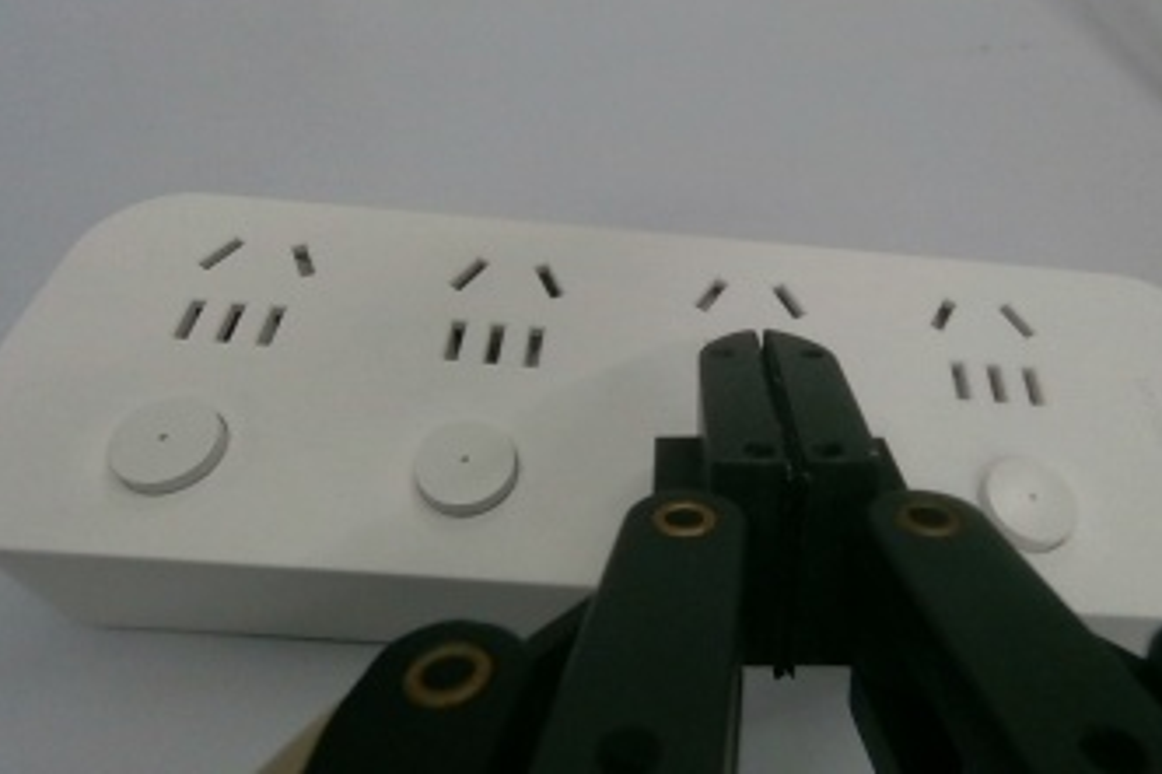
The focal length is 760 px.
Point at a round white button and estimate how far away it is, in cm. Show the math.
Position in the image: (166, 446)
Edges: (110, 448), (225, 448)
Span in pixels = 225 − 110 = 115 px
Physical span ≈ 1.5 cm
Depth = focal length × physical span ÷ span in pixels = 760 × 1.5 ÷ 115 = 9.9 cm
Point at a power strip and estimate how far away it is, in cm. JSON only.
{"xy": [376, 390], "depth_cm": 11.6}
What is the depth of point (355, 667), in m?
0.12
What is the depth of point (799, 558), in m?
0.08
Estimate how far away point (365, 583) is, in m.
0.10
